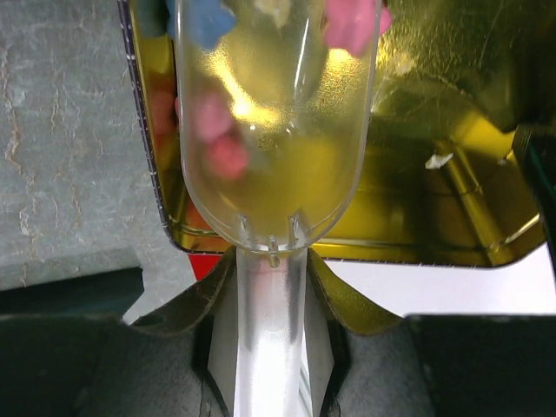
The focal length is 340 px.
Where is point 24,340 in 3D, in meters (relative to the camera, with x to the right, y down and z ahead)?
(-0.024, 0.013, 0.032)

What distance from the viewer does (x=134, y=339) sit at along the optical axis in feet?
0.134

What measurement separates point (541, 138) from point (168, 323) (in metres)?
0.168

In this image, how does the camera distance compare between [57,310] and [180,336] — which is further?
[57,310]

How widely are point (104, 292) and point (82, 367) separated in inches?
14.08

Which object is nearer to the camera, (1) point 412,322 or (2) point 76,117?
(1) point 412,322

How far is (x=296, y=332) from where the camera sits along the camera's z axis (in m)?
0.127

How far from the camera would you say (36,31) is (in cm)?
12.8

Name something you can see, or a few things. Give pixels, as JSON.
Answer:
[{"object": "clear scoop", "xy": [274, 130]}]

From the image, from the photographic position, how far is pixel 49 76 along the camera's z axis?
14.6 cm

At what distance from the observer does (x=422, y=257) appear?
6.76 inches

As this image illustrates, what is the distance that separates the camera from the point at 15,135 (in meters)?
0.164

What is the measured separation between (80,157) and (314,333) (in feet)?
0.563

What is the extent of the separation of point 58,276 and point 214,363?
1.016ft

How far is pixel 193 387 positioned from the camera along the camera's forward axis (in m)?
0.061

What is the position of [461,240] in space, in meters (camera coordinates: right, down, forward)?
(0.097, 0.016, 0.176)

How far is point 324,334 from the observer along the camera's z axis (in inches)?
3.02

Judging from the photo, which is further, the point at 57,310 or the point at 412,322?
the point at 57,310
